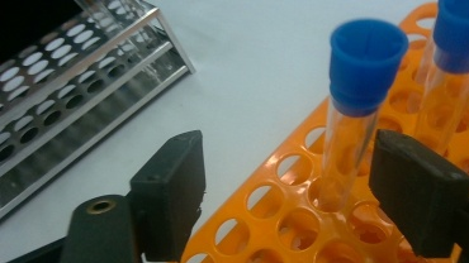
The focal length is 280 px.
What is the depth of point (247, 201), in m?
0.141
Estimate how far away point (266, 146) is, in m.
0.217
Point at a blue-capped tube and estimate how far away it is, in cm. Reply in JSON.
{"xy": [368, 41], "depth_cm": 6.3}
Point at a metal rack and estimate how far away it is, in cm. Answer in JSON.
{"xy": [133, 53], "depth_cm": 26.3}
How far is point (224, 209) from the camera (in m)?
0.140
